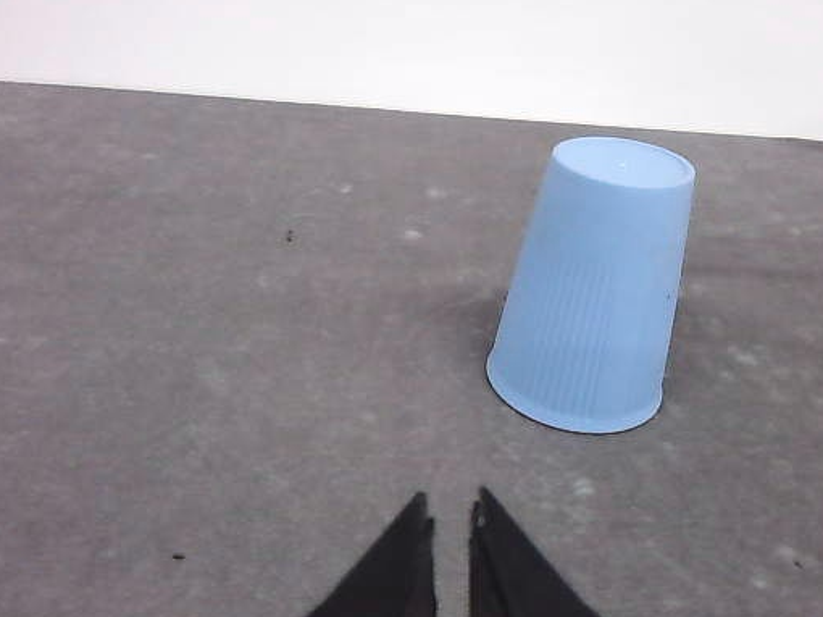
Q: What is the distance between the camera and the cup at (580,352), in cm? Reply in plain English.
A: The distance from the camera to the cup at (580,352) is 30.6 centimeters.
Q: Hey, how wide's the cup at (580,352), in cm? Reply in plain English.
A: From the image, the width of the cup at (580,352) is estimated at 6.9 centimeters.
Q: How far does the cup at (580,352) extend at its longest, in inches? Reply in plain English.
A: The longest measurement of the cup at (580,352) is around 4.9 inches.
